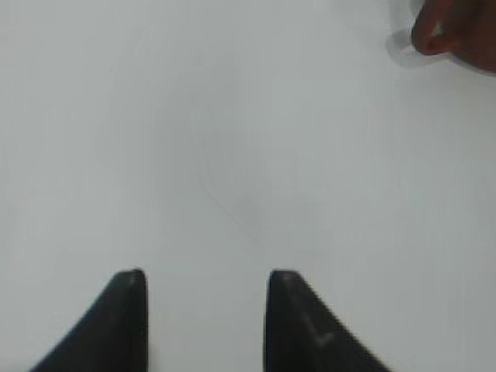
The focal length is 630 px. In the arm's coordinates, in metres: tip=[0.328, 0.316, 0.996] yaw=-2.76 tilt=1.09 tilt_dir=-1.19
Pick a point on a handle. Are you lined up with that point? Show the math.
Handle: pixel (430, 44)
Spot straight below the gripper: below the image
Error right in the image ≈ 0.153 m
Error up in the image ≈ 0.272 m
Image right, in the arm's axes = (cos(yaw), sin(yaw)) = (cos(-2.76), sin(-2.76)) = (-0.928, -0.372)
Image up, in the arm's axes = (-sin(yaw), cos(yaw)) = (0.372, -0.928)
Move = error right × image right + error up × image up = 0.153 × (-0.928, -0.372) + 0.272 × (0.372, -0.928) = (-0.041, -0.309) m
Target = tip + move = (0.328, 0.316) + (-0.041, -0.309) = (0.287, 0.007) m
Length of the move = √((-0.041)² + (-0.309)²) = 0.312 m
Lined up (within 0.02 m)? 0.312 ≥ 0.02, so no
